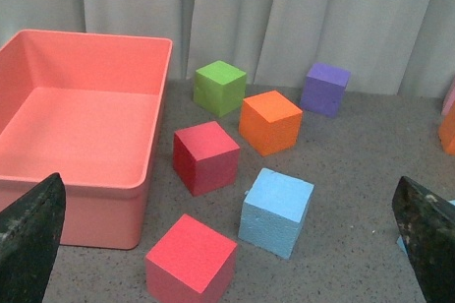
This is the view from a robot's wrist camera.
Q: If a visual-servo error is the light sky-blue foam cube at [274, 210]'s pixel position minus the red cube at [189, 264]'s, does the x part of that error point left or right?
A: right
Q: If the image were rotated 90 degrees counterclockwise, would the red cube at [189, 264] be above or below the light sky-blue foam cube at [274, 210]?
A: below
Q: Rejecting the object shown lower in the frame, which of the light sky-blue foam cube at [274, 210] or the red cube at [189, 264] would be chosen?
A: the light sky-blue foam cube
